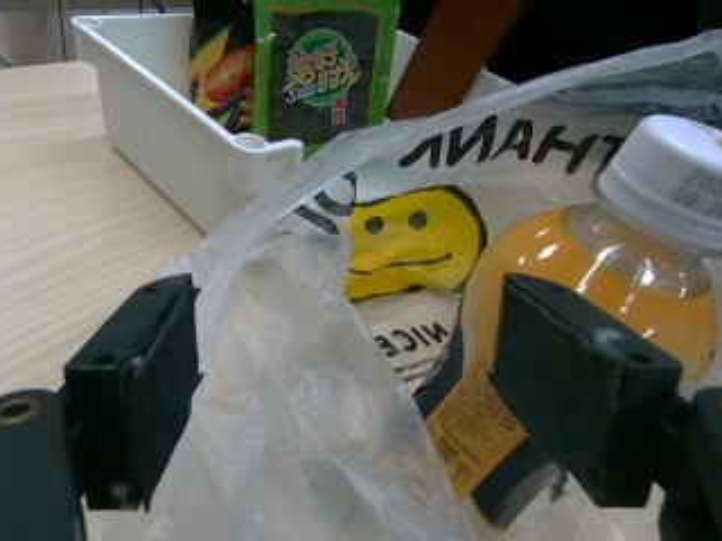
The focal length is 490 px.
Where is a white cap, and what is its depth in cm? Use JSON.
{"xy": [693, 183], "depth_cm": 9.8}
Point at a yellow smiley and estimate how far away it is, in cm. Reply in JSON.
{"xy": [416, 231], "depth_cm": 29.5}
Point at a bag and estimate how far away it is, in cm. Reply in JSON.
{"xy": [287, 336], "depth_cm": 19.2}
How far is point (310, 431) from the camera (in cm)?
17.7
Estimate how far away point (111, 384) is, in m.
0.066
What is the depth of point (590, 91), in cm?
22.6
